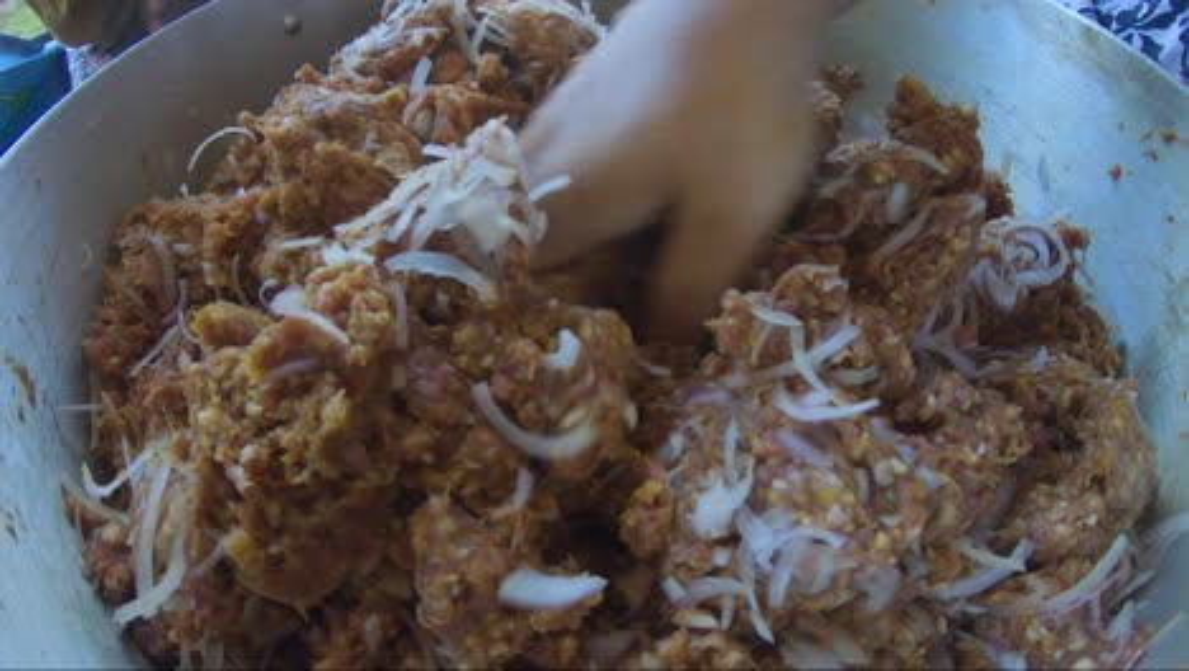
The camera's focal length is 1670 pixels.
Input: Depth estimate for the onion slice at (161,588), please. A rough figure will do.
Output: About 0.51 metres
